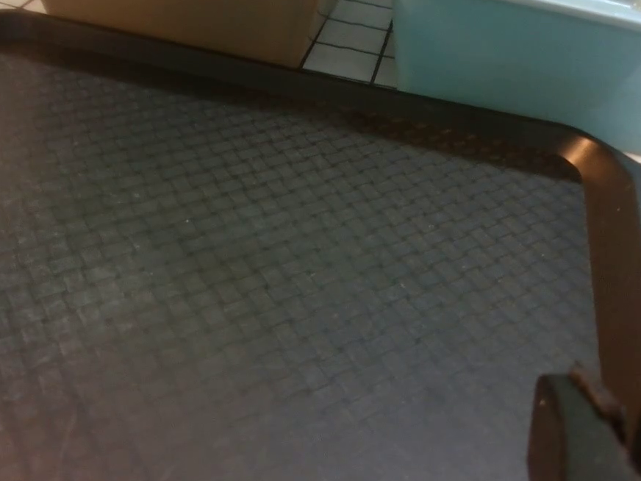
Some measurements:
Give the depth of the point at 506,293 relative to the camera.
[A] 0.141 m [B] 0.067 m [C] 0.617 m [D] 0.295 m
[D]

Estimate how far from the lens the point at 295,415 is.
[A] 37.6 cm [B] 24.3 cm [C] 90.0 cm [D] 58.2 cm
[B]

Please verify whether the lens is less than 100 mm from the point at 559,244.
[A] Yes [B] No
[B]

